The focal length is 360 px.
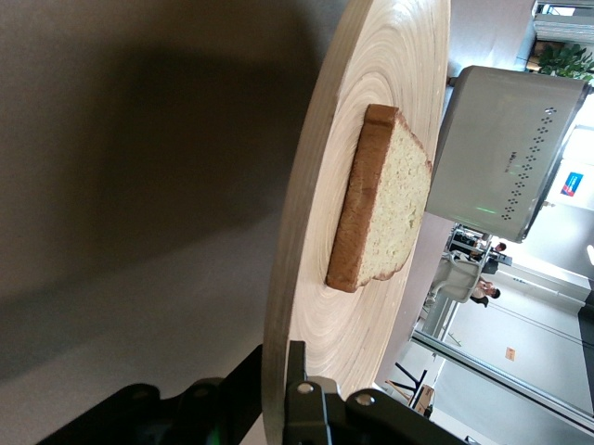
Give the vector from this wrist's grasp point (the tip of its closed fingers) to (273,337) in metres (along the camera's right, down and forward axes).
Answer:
(0.002, -0.026, -0.048)

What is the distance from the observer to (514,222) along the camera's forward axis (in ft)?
1.751

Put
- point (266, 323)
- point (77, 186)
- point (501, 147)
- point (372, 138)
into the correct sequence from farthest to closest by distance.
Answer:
point (501, 147), point (372, 138), point (77, 186), point (266, 323)

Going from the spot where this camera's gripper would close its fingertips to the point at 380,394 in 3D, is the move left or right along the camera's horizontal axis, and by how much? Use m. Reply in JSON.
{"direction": "right", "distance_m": 0.035}

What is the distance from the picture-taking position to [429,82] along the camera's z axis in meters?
0.250

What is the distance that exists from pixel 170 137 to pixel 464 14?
1.650ft

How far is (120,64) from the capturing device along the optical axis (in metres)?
0.137

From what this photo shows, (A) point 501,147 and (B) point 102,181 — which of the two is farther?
(A) point 501,147

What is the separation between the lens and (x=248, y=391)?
12.6 centimetres

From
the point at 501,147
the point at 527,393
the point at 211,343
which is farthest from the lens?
the point at 527,393

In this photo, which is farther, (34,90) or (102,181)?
(102,181)

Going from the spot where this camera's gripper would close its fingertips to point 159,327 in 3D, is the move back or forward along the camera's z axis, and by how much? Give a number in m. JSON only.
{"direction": "forward", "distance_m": 0.041}

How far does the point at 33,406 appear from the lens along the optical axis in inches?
6.22

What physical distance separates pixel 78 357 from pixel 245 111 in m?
0.151

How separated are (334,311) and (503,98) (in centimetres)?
46.3

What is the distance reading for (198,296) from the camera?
0.226 meters

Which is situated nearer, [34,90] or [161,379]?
[34,90]

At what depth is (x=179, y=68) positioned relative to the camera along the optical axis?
0.159 metres

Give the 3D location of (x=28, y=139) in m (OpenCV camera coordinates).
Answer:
(-0.092, -0.030, 0.121)

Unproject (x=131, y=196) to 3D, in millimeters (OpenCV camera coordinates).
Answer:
(-76, -14, 162)

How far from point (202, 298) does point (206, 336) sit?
3.5 centimetres

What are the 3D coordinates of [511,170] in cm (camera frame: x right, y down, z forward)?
(30.7, -8.2, 51.7)

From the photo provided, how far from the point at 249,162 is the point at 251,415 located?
0.472ft

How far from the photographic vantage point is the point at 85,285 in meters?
0.158

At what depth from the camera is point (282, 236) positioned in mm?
114

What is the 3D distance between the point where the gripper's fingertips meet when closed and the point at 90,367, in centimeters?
9.4

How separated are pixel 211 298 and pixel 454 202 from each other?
469mm
